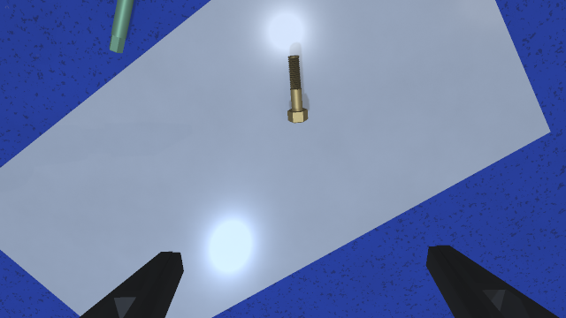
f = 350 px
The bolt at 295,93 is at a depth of 242 millimetres.
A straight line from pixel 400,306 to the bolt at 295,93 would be 224 millimetres long.
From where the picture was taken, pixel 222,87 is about 250 millimetres away.
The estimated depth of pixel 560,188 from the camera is 281 millimetres.
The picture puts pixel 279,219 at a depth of 292 millimetres.
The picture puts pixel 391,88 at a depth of 251 millimetres.
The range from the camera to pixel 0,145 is 268 millimetres.
